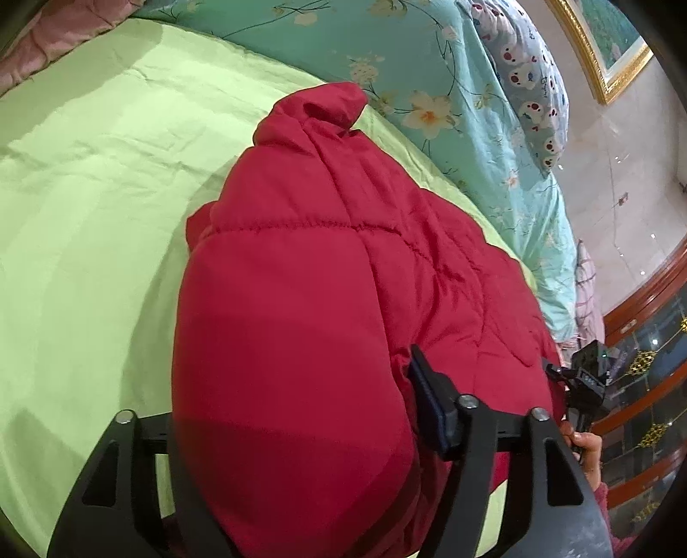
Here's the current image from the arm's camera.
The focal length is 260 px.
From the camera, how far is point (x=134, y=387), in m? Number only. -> 0.097
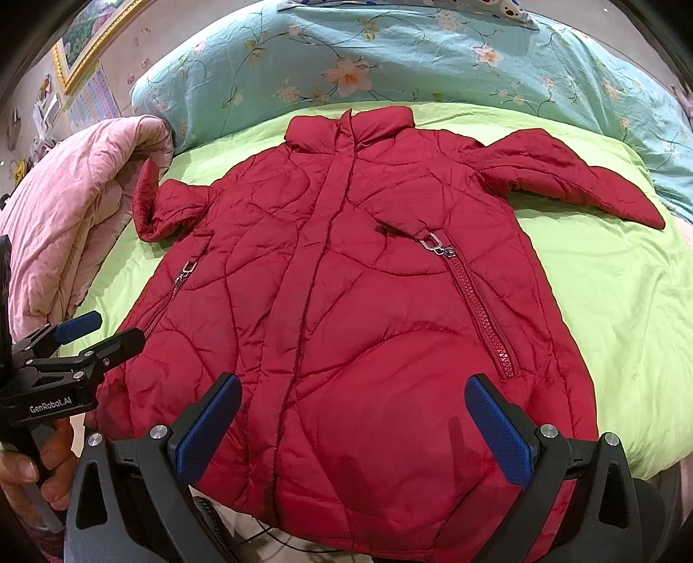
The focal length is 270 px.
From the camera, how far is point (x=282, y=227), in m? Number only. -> 0.313
